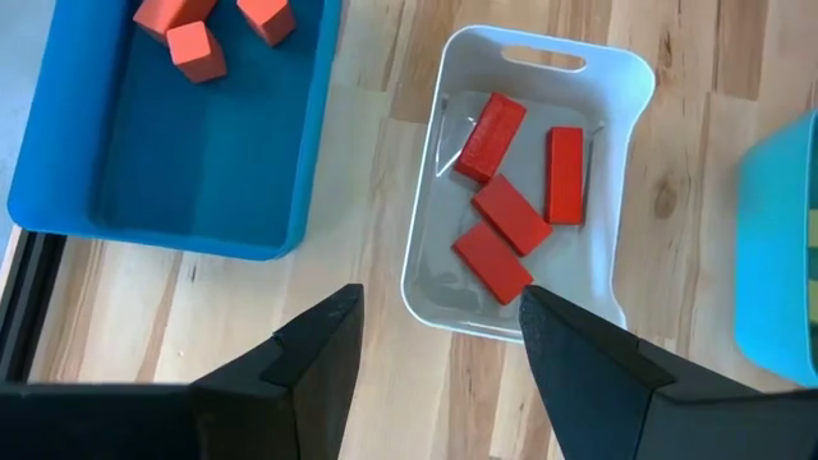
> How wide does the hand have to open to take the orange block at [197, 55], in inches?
The real-world width of the orange block at [197, 55] is close to 1.4 inches.
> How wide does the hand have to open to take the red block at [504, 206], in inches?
The real-world width of the red block at [504, 206] is close to 1.2 inches.
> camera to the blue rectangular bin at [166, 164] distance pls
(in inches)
The z-distance from the camera to the blue rectangular bin at [166, 164] is 13.1 inches.
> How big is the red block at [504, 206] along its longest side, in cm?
At full length, the red block at [504, 206] measures close to 5.9 centimeters.
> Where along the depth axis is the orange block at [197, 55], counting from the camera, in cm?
The orange block at [197, 55] appears at a camera distance of 31.1 centimeters.
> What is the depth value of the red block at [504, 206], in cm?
The estimated depth of the red block at [504, 206] from the camera is 31.5 centimeters.
